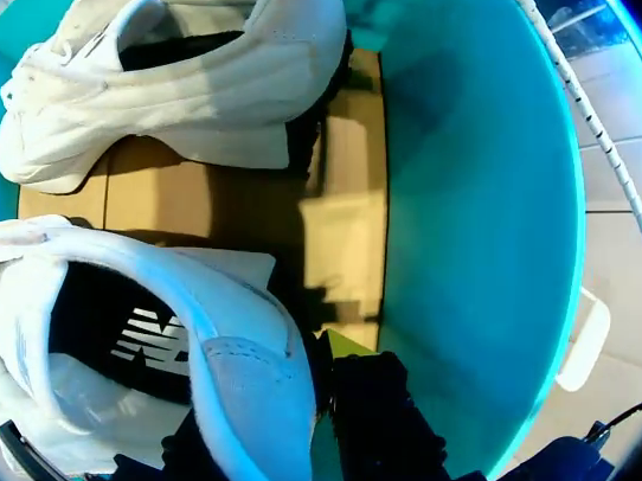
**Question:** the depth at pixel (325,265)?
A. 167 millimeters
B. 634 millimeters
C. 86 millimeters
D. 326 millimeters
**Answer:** A

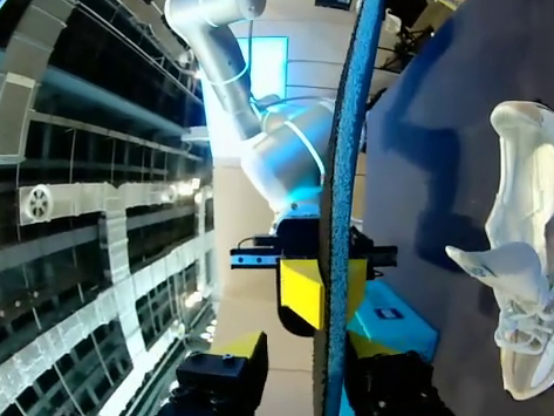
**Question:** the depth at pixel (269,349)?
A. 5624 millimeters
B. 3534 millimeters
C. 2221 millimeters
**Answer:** C

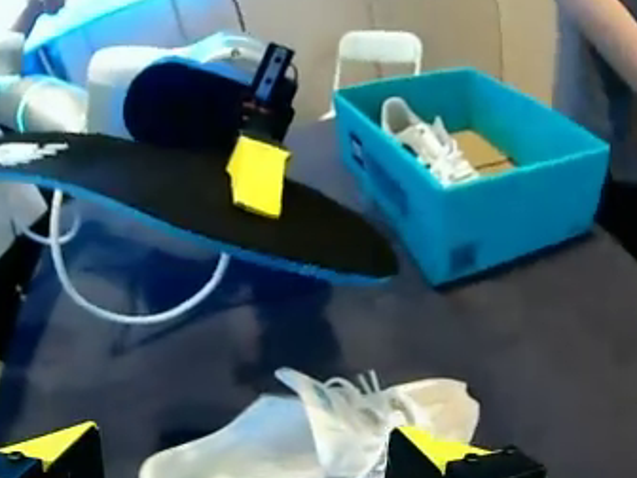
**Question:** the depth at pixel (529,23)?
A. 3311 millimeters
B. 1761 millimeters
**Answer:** B

